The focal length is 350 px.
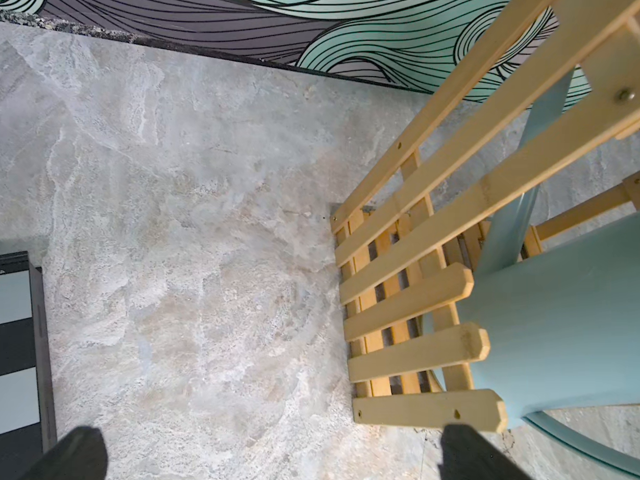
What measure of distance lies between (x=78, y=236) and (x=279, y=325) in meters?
0.208

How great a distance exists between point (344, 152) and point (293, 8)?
0.599 feet

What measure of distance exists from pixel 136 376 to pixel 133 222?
137 mm

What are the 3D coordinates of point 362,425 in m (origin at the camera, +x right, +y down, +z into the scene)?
(0.038, 0.165, 0.341)

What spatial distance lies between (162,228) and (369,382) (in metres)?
0.244

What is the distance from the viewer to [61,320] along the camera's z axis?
0.271m

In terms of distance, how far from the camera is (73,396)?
0.256 meters

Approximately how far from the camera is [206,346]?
0.310 metres

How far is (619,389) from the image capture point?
253mm

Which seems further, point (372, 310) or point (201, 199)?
point (201, 199)

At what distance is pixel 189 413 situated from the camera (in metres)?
0.286

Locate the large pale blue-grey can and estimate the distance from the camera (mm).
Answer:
(590, 315), 250 mm

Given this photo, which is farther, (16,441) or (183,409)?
(183,409)

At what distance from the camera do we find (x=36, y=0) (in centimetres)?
36.9

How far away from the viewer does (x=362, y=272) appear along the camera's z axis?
0.340 m

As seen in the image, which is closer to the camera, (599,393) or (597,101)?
(597,101)

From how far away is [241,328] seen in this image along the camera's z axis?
329 mm

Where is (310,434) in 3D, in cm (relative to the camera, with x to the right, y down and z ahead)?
(-1.1, 16.6, 31.9)
